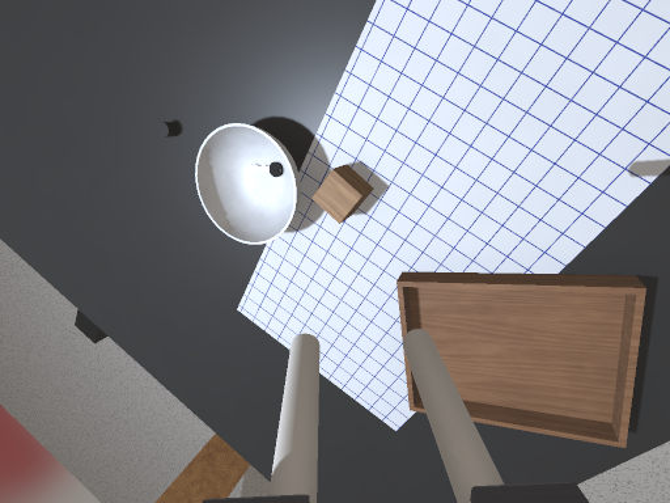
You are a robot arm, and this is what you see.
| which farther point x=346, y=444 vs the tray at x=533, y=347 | point x=346, y=444 |
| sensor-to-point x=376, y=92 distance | 365 millimeters |
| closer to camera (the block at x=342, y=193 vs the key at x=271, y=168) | the block |
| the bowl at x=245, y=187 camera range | 462 millimeters |
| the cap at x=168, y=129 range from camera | 460 millimeters |
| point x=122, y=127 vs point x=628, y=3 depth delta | 243 millimeters |
